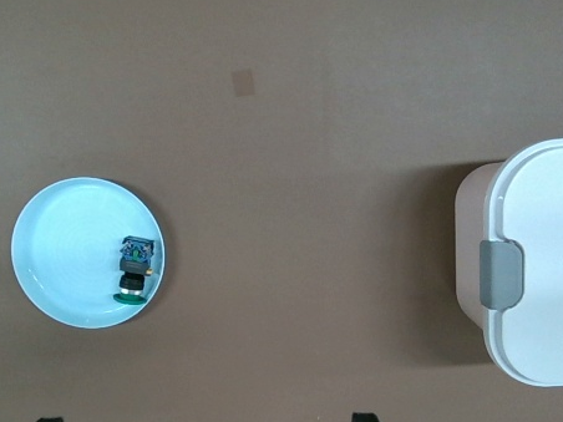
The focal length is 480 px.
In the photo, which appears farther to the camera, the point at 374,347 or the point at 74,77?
the point at 374,347

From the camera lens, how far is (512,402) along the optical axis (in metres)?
0.641

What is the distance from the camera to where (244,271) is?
0.596 meters

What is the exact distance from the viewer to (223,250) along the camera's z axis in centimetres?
59.1

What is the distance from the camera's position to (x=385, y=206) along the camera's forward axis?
0.601m

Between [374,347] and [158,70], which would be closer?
[158,70]

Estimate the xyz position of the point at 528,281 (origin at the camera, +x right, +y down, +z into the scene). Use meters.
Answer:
(0.228, 0.066, 0.460)

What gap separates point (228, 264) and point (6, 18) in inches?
15.23

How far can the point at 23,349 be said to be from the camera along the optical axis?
1.914ft

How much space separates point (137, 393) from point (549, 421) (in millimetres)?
544

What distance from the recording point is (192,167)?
1.895 ft

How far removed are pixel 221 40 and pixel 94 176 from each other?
21.9cm

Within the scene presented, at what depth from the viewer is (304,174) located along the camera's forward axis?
0.589m

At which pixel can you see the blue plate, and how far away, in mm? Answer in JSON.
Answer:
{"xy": [56, 253], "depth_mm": 571}

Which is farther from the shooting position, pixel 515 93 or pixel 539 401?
pixel 539 401

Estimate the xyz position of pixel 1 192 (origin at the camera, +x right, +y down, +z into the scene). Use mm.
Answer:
(-340, -23, 562)

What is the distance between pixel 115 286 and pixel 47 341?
0.387ft

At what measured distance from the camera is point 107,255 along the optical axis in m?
0.577

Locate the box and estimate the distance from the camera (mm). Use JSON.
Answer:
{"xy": [562, 259], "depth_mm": 460}
